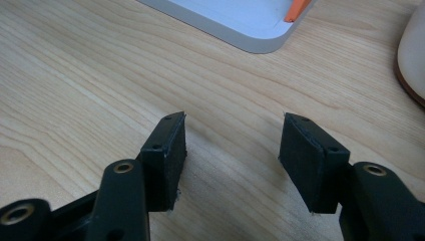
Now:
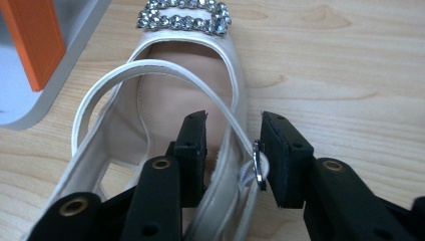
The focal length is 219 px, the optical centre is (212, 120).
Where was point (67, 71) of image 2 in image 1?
[300, 20]
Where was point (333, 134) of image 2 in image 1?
out of view
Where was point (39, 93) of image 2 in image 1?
[290, 24]
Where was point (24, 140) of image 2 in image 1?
[257, 63]
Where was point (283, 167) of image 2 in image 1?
on the gripper
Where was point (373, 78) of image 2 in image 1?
out of view
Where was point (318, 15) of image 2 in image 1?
out of view
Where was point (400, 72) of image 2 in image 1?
out of view
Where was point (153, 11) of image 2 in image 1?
out of view
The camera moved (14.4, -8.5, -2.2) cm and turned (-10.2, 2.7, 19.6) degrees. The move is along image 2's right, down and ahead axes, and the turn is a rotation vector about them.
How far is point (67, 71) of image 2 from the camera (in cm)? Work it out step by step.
Match in image 1: (300, 20)
Lens distortion: small
Without the rotation = (300, 20) rotated by (10.2, -2.7, -19.6) degrees = (249, -55)
Shift in x = 249 - 67 = 182 px
Pixels from centre = 249 - 212 = 37 px
Depth = (focal length · move right - pixels from centre · move ahead) / shift = (219 · 14.4 - 37 · (-2.2)) / 182 = (3153.6 - (-81.4)) / 182 = 3235 / 182 = 17.8 cm
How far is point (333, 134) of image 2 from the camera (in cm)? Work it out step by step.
Match in image 1: out of view, so can't triangulate
Depth ≈ 14.6 cm
